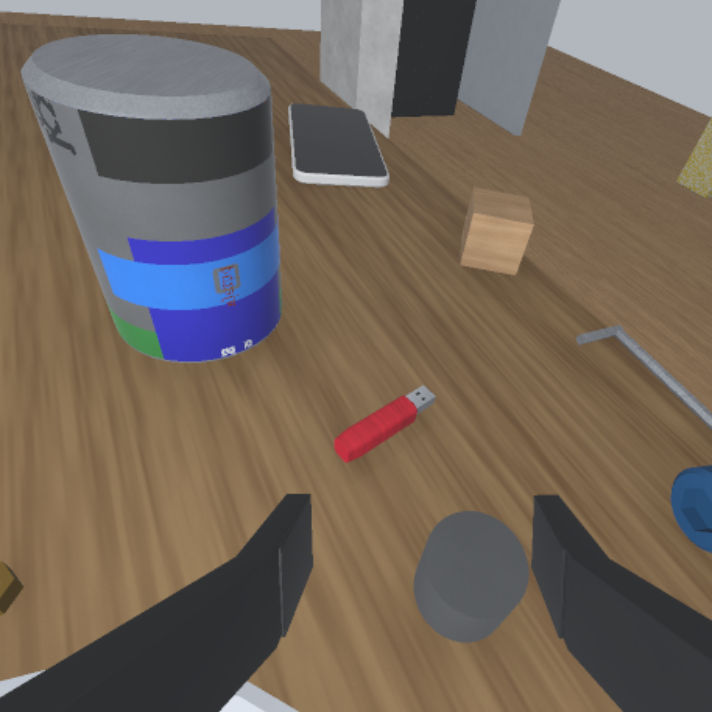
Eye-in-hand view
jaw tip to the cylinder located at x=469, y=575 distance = 2.5 cm
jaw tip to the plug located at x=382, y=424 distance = 6.5 cm
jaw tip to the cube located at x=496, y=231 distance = 20.2 cm
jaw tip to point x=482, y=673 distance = 5.3 cm
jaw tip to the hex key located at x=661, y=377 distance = 17.9 cm
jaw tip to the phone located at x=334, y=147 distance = 34.0 cm
